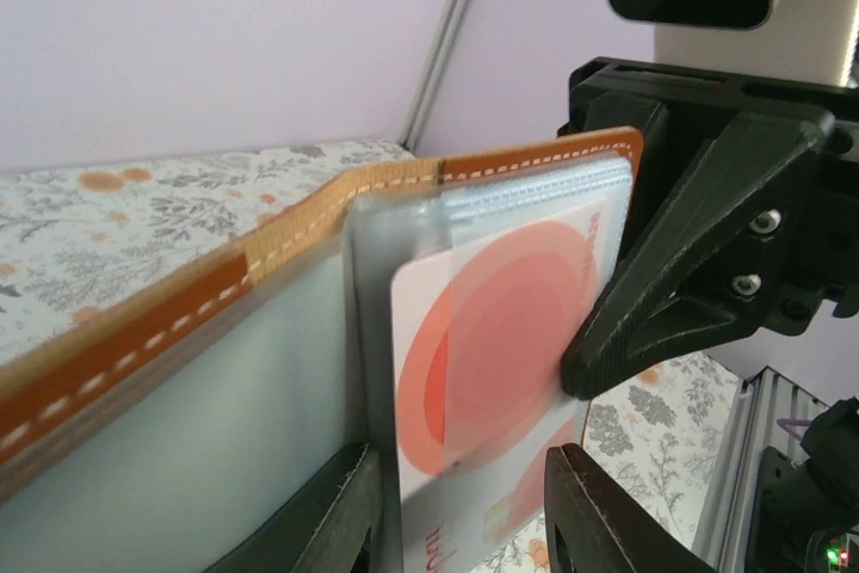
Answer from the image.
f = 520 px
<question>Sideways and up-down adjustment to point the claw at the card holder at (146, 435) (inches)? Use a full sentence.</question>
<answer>Aligning the claw with the card holder at (146, 435) in the gripper's frame takes 1.4 in left and 1.2 in up.</answer>
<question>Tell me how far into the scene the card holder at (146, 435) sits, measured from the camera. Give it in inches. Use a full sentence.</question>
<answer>The estimated depth of the card holder at (146, 435) from the camera is 2.3 in.</answer>
